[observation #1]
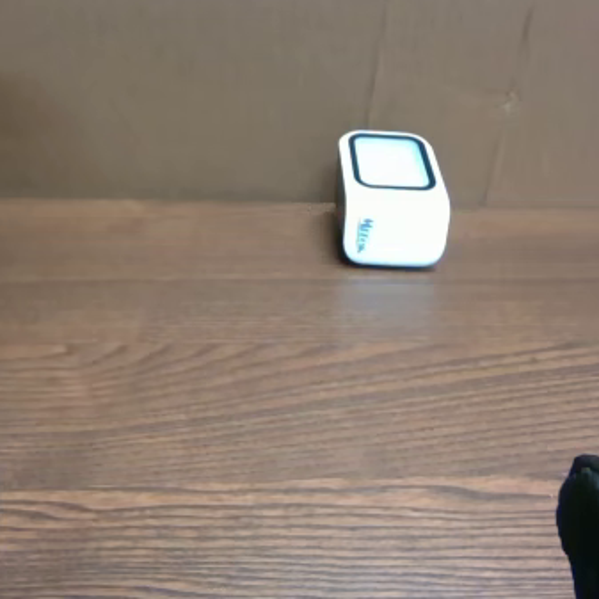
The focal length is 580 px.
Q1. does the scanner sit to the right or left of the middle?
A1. right

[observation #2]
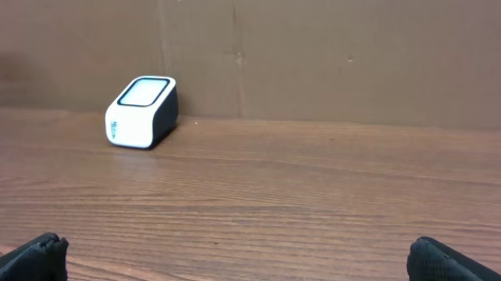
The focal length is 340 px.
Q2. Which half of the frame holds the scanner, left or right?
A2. left

